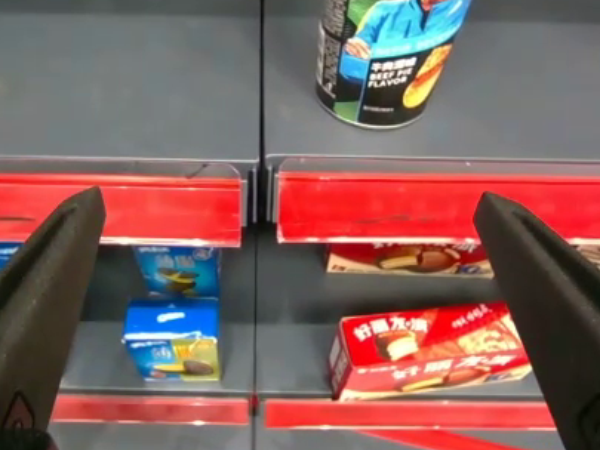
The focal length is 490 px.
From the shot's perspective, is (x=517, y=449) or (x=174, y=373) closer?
(x=174, y=373)

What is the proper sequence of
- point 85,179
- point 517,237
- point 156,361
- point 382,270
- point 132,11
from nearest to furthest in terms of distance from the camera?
point 517,237 < point 85,179 < point 132,11 < point 156,361 < point 382,270

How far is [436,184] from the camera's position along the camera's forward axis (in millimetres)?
270

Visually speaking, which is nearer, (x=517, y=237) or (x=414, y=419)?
(x=517, y=237)

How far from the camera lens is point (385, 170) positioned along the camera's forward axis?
27.0 cm

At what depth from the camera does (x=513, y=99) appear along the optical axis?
0.308 meters

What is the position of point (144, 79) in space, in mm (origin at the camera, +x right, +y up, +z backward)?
(-96, 90, -290)

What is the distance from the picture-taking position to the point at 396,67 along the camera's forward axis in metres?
0.254

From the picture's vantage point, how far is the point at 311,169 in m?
0.265

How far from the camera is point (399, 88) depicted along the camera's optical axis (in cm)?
26.5

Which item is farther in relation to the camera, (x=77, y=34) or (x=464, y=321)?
(x=464, y=321)

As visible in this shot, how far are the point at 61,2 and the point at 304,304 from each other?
44.4cm

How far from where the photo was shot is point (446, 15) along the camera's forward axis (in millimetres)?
235

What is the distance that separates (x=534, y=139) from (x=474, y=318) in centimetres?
29.9

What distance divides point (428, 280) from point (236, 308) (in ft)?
0.861

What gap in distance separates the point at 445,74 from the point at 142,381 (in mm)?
452

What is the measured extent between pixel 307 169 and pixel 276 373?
1.265ft

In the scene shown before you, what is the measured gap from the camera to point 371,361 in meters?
0.501

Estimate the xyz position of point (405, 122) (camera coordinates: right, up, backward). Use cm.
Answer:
(6.0, 6.0, -28.6)

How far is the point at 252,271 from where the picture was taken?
0.663 m

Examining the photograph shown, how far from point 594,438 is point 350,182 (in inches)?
7.52

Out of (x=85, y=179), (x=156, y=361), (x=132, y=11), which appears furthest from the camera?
(x=156, y=361)

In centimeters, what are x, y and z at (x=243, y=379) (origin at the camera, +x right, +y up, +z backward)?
(-6.8, -18.5, -57.9)
